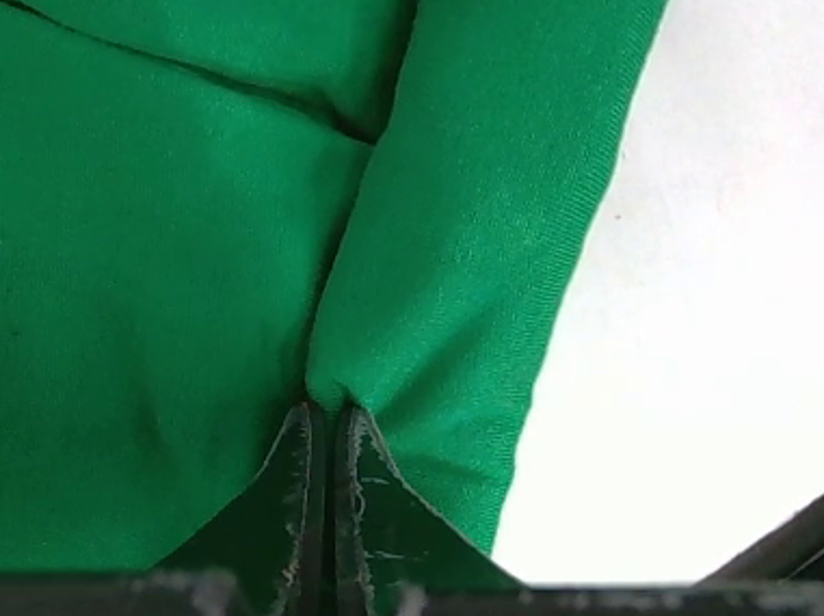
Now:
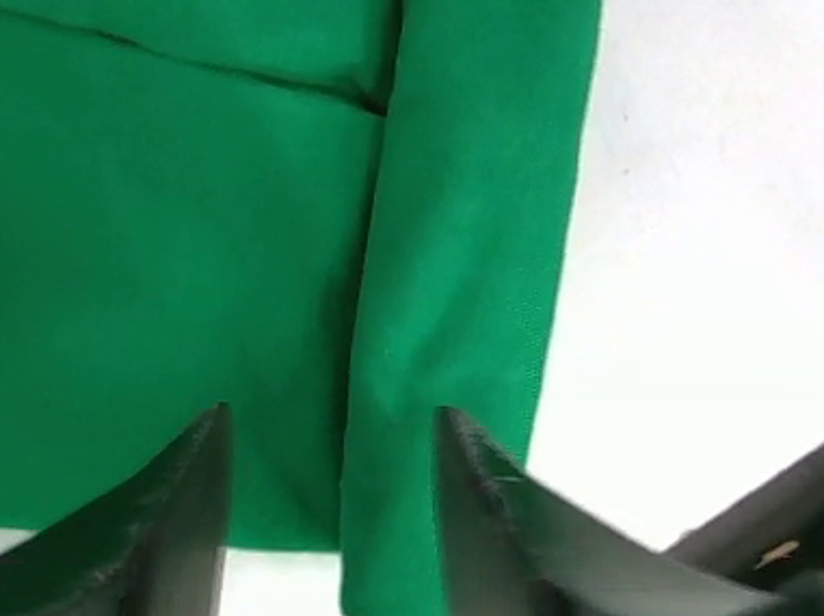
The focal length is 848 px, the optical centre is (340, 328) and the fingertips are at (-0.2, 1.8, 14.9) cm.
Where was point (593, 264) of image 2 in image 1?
[576, 322]
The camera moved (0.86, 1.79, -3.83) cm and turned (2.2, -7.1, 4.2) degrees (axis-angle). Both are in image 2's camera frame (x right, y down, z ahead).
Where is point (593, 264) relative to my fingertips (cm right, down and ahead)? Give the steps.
Match in image 1: (576, 322)
Lens distortion: small
Without the rotation = (576, 322) rotated by (-2.2, 7.1, -4.2) degrees = (694, 333)
Disparity in x = 694 - 593 = 101 px
Pixels from centre = 694 - 340 = 354 px
Depth = (focal length · move right - pixels from centre · move ahead) / disparity = (848 · 0.86 - 354 · (-3.83)) / 101 = (729.28 - (-1355.82)) / 101 = 2085.1 / 101 = 20.6 cm
Right of the camera = (x - centre x) · depth / focal length = (593 - 340) · 20.6 / 848 = 6.1 cm
Down from the camera = (y - centre y) · depth / focal length = (264 - 328) · 20.6 / 848 = -1.6 cm
From the fingertips = (right, down, depth) - fingertips = (6.1, -1.6, 20.6) - (-0.2, 1.8, 14.9) = (6.3, -3.4, 5.7) cm
Between the fingers? no
